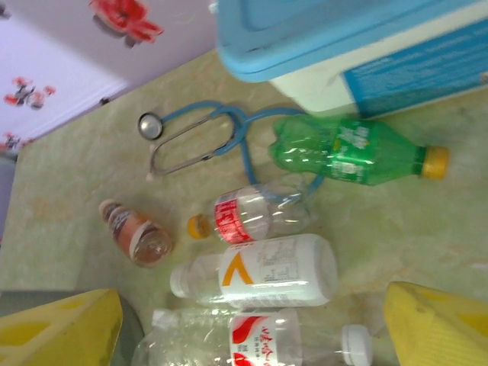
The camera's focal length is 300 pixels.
* **forward reach from fingertips to the green bottle at 351,149:** 7 in
* **tool tip to the white bottle at 267,271 along axis:** 6 in
* **end effector lateral offset to the green bottle at 351,149:** 4 in to the right
* **axial distance tip to the blue stethoscope at 240,128:** 13 in
